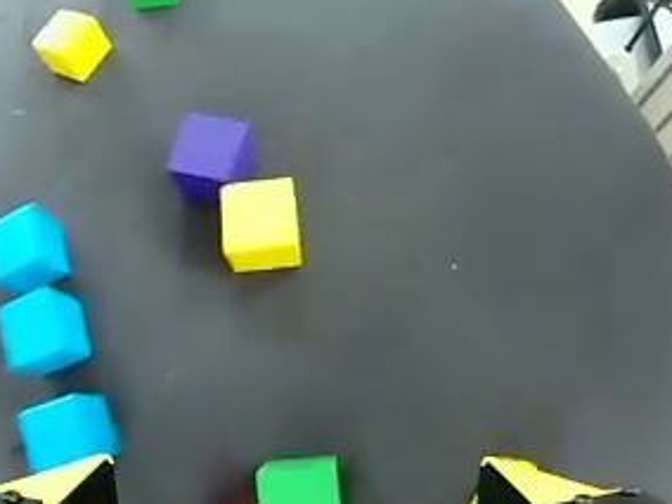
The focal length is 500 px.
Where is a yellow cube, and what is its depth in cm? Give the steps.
Pixel: (259, 211)
Opposite edges: (223, 229), (296, 222)
Apparent size = √((296 - 223)² + (229 - 222)²) = 73 px
Real size ≈ 3.0 cm
Depth = focal length · real size / apparent size = 500 · 3.0 / 73 = 20.5 cm
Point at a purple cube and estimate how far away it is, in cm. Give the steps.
Pixel: (216, 147)
Opposite edges: (171, 157), (254, 157)
Apparent size = 254 - 171 = 83 px
Real size ≈ 3.7 cm
Depth = focal length · real size / apparent size = 500 · 3.7 / 83 = 22.3 cm
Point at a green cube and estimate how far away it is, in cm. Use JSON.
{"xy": [296, 486], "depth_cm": 17.6}
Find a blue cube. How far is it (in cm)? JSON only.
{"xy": [27, 242], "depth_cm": 20.8}
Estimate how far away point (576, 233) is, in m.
0.222
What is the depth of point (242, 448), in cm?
20.9
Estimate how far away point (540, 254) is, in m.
0.221
